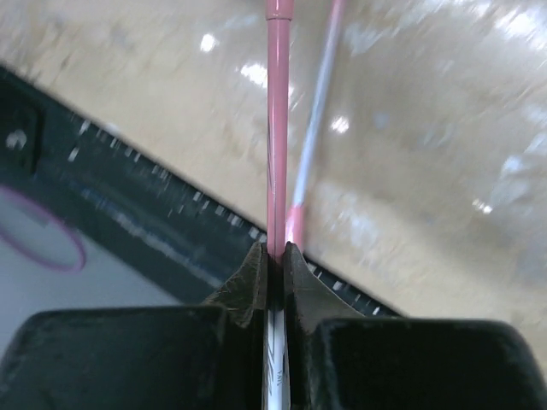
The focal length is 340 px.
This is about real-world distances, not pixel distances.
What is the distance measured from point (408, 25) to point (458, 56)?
0.102ft

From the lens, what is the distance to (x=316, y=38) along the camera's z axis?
0.191 meters

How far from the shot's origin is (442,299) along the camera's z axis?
231mm

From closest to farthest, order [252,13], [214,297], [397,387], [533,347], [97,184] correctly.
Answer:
[397,387]
[214,297]
[252,13]
[533,347]
[97,184]

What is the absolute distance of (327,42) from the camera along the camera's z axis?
0.189 meters

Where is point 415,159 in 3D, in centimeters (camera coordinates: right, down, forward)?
(8.1, -3.0, 20.0)

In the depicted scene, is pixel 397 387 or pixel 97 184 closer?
pixel 397 387

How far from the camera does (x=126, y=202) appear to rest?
0.283 metres

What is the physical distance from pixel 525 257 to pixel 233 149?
7.81 inches

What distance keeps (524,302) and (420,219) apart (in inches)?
3.39

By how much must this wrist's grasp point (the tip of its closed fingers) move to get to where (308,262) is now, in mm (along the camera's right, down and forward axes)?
(23, 22, 104)

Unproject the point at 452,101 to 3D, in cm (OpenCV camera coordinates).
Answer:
(9.4, -6.0, 18.2)

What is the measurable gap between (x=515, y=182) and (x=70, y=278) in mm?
397

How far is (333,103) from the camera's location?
203 millimetres

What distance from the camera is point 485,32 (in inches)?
6.52

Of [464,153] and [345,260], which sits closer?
[464,153]

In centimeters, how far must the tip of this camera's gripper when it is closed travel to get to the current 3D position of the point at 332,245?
10.0

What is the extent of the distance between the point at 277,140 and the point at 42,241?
33.2 cm

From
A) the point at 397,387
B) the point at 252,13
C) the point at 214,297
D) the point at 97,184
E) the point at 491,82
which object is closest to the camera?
the point at 397,387

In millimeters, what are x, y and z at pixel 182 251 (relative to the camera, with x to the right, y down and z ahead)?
(-82, 35, 283)

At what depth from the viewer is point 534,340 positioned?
22.1 centimetres

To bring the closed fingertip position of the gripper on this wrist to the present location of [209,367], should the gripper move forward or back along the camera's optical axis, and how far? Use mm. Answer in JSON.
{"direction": "back", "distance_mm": 115}

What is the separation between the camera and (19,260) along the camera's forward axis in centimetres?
36.5

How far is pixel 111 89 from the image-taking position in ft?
0.817

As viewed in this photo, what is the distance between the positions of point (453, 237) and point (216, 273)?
7.10 inches

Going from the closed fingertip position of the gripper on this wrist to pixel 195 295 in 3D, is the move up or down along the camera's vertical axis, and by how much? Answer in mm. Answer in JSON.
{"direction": "down", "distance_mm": 58}

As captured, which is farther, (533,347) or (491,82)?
(533,347)
